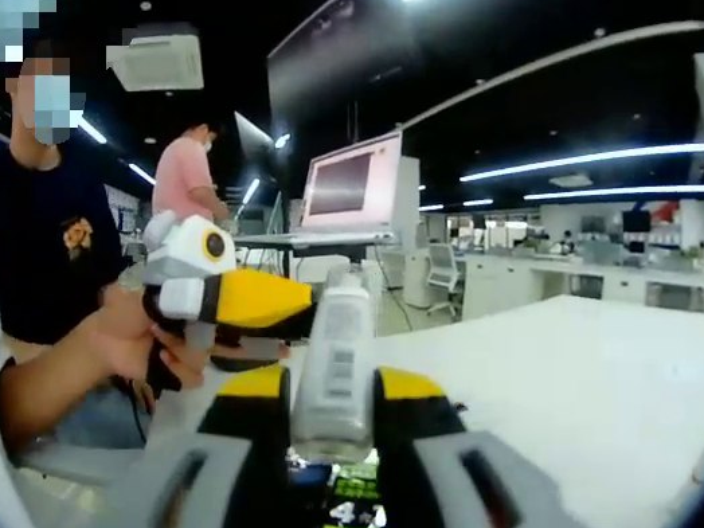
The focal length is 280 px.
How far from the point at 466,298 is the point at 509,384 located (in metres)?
2.913

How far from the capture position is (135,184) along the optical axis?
4.470 metres

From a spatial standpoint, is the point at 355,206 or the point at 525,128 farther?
the point at 525,128

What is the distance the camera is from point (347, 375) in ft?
0.343

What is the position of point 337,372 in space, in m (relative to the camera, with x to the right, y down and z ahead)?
(-0.005, 0.043, 0.105)

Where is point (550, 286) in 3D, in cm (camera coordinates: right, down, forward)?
(206.6, 26.4, 241.1)

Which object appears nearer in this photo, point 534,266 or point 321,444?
point 321,444

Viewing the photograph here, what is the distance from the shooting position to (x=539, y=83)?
213.1cm

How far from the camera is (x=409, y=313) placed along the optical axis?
3.635m

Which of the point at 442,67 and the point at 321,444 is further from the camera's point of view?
the point at 442,67

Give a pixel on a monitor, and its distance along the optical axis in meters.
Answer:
(354, 184), 0.691 meters

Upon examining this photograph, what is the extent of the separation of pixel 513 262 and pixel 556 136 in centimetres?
248.4

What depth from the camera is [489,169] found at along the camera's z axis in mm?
4544

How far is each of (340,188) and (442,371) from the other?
53.3cm

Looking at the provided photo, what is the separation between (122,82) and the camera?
5.626 feet

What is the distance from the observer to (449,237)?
5298 millimetres

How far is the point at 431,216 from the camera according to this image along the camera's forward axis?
5430 millimetres

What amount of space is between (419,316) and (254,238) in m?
3.215
